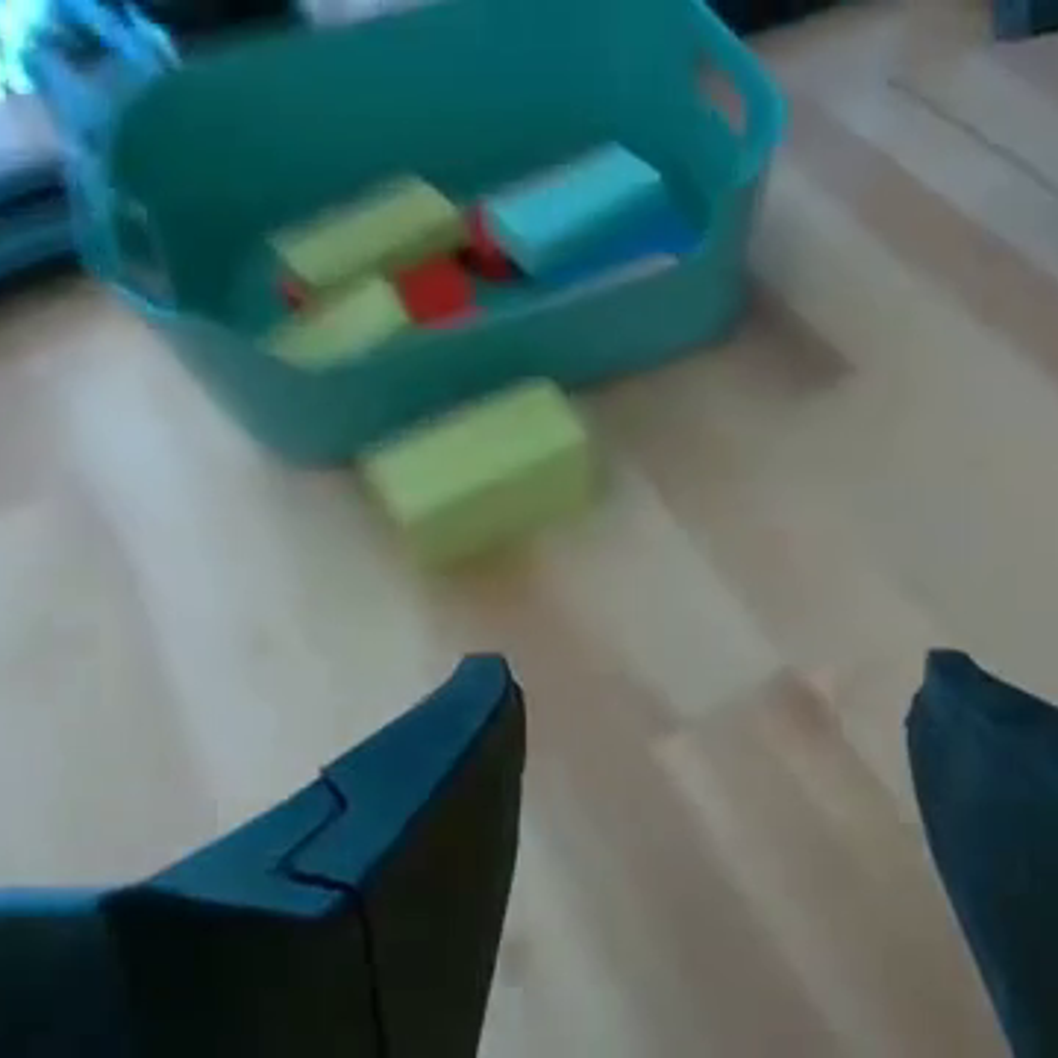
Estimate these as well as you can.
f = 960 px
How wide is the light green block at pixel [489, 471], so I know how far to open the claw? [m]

around 0.042 m

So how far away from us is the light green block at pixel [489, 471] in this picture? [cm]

around 28.4 cm

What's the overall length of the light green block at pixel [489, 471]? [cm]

around 6.3 cm

